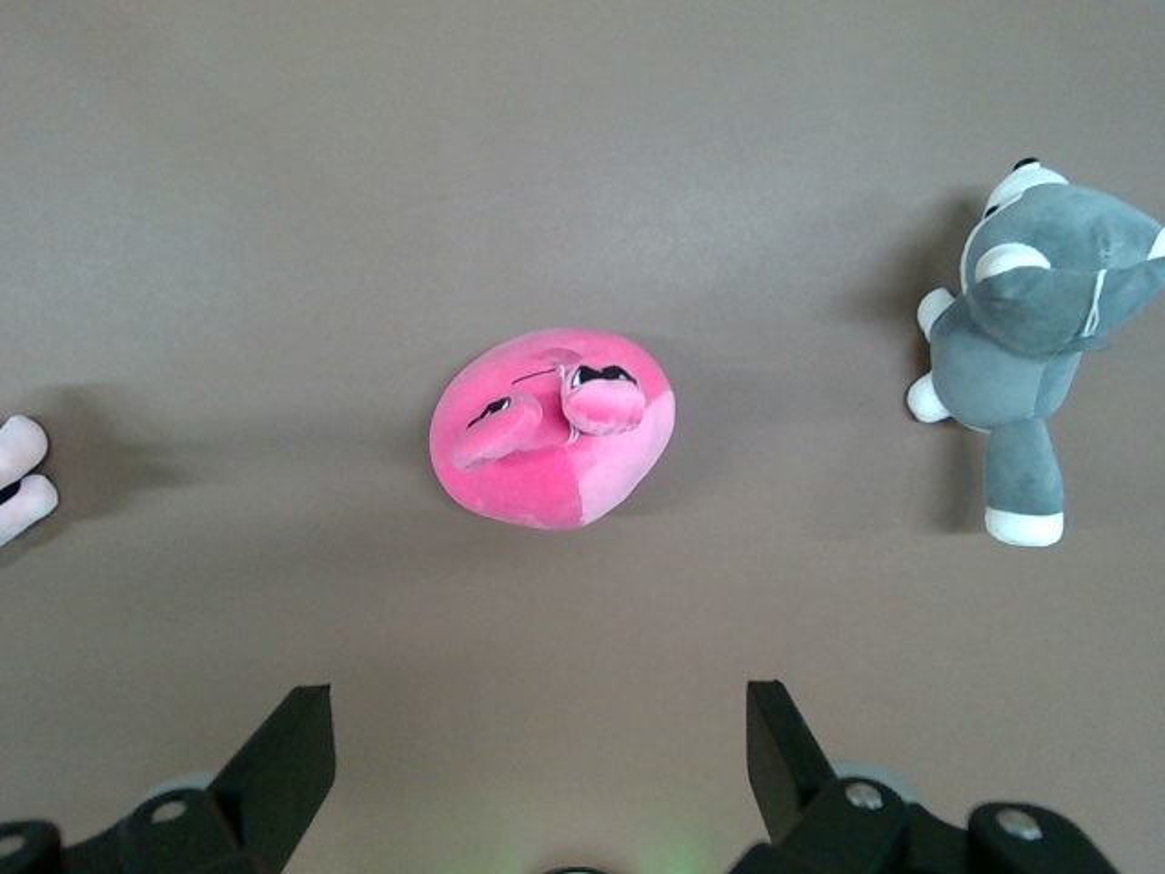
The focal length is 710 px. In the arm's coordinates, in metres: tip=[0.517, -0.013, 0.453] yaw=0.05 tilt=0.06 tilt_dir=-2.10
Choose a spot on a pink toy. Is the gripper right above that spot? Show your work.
Pink toy: pixel (552, 426)
Where the gripper would land: (580, 454)
Offset right in the picture ≈ -0.018 m
Offset up in the picture ≈ 0.020 m
Picture right, in the arm's axes = (cos(yaw), sin(yaw)) = (cos(0.05), sin(0.05)) = (0.999, 0.050)
Picture up, in the arm's axes = (-sin(yaw), cos(yaw)) = (-0.050, 0.999)
Move = offset right * picture right + offset up * picture up = -0.018 * (0.999, 0.050) + 0.020 * (-0.050, 0.999) = (-0.019, 0.019) m
Target = tip + move = (0.517, -0.013) + (-0.019, 0.019) = (0.498, 0.006) m
Distance to move = sqrt((-0.019)^2 + 0.019^2) = 0.027 m
Lined up (within 0.02 m)? 0.027 >= 0.02, so no
